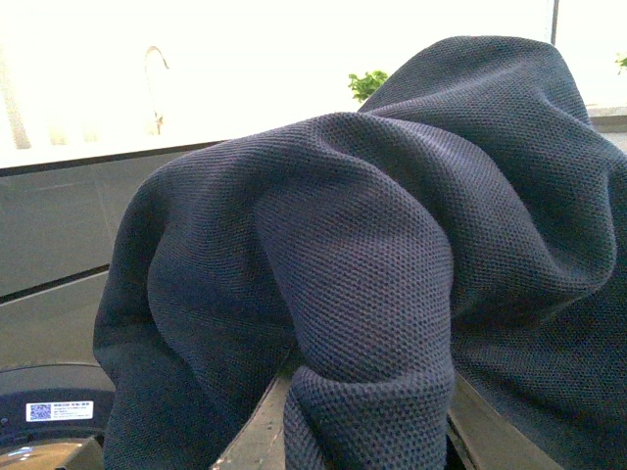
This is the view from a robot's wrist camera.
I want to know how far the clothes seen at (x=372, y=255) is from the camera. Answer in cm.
roughly 6.4 cm
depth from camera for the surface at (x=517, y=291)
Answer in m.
roughly 0.077 m
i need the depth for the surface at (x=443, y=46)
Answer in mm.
roughly 106 mm
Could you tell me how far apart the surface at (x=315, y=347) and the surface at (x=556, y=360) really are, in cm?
roughly 6.6 cm
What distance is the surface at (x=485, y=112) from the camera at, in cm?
roughly 8.4 cm
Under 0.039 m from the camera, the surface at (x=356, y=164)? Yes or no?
no
